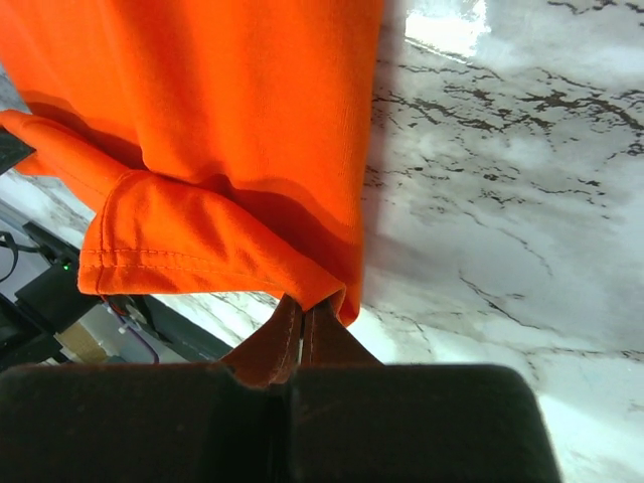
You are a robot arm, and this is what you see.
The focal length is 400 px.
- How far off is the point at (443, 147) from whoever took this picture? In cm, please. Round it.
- About 10 cm.
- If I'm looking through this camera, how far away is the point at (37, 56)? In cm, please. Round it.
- Its depth is about 17 cm.
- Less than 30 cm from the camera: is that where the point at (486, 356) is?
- Yes.
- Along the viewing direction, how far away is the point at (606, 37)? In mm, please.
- I'd estimate 69 mm.
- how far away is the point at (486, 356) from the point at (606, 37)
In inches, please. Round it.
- Just about 4 in.
